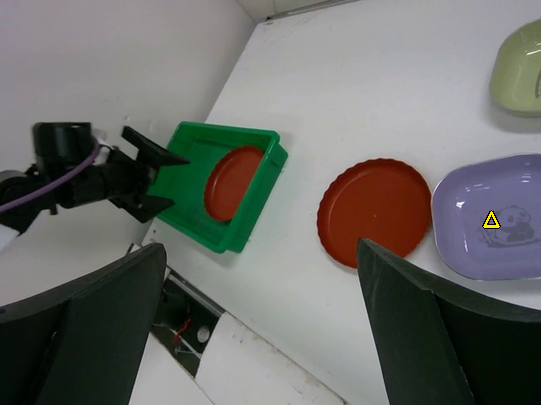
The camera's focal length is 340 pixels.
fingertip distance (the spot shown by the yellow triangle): 0.36 m
